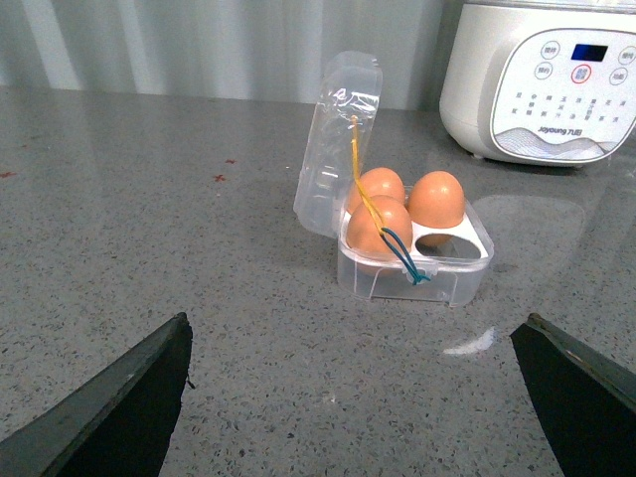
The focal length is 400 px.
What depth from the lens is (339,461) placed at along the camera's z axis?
16.6 cm

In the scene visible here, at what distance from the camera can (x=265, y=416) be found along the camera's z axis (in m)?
0.182

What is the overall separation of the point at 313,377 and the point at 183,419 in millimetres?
64

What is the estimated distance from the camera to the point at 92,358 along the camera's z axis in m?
0.205

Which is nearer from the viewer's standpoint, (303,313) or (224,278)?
(303,313)

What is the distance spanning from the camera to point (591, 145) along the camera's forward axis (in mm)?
424

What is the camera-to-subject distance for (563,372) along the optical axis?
0.273ft

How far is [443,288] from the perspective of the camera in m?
0.244

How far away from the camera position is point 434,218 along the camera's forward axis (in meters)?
0.274

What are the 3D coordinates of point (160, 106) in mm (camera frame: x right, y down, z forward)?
(-251, -221, 632)

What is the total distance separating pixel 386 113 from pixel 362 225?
1.592 ft

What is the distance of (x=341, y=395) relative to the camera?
19.3 cm

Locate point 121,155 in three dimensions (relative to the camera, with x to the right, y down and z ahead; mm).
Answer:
(-220, -100, 443)

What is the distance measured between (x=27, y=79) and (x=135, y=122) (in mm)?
312

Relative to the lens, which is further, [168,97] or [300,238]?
[168,97]

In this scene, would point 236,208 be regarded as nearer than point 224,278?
No

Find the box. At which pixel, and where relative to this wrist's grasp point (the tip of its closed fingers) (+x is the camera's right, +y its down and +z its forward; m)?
(452,281), offset (0.073, 0.001, 0.139)

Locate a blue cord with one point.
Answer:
(403, 256)

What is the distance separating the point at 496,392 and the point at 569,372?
132 millimetres
